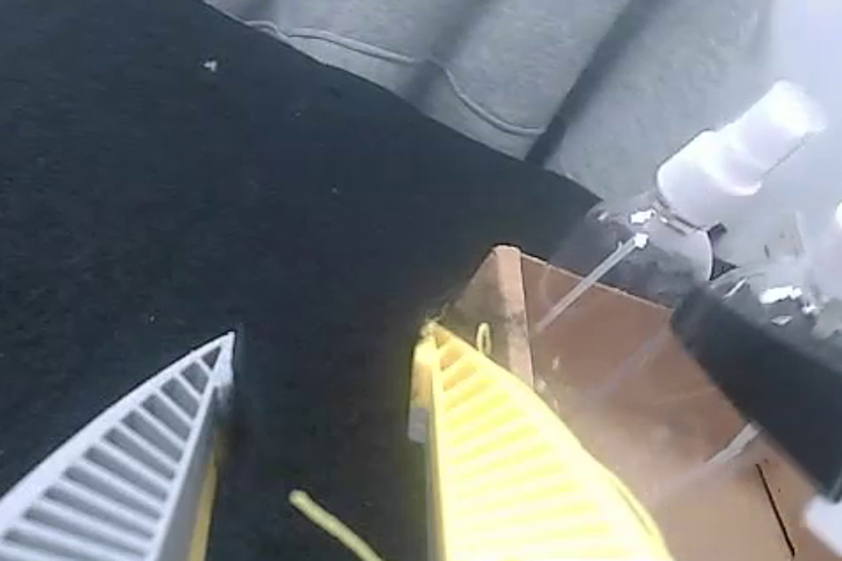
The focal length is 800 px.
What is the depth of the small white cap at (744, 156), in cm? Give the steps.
Physical size ≈ 1.8 cm
Endpoints: (722, 129), (762, 179)
Size in the image = sqrt((762 - 722)^2 + (179 - 129)^2) = 64 px
Distance from the camera = focal length * physical size / size in the image = 800 * 1.8 / 64 = 22.5 cm
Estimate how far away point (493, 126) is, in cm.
47.1
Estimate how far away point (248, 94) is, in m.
0.379
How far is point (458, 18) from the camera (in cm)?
44.9
